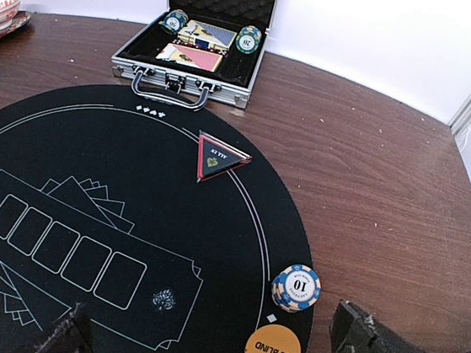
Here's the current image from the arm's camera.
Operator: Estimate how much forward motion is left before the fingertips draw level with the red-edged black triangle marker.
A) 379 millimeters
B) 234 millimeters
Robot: B) 234 millimeters
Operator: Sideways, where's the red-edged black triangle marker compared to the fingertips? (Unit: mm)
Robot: Right by 8 millimeters
